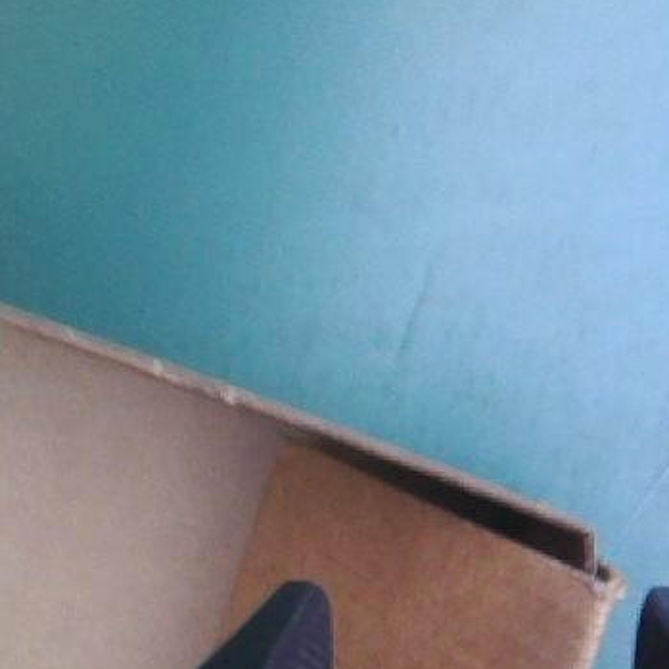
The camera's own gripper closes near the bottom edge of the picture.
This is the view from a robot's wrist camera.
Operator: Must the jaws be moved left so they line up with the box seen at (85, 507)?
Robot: yes
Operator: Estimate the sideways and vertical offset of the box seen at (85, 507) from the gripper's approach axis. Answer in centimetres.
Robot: 11.0 cm left, 4.7 cm down
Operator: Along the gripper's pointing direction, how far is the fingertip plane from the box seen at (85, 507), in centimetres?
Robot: 13.4 cm
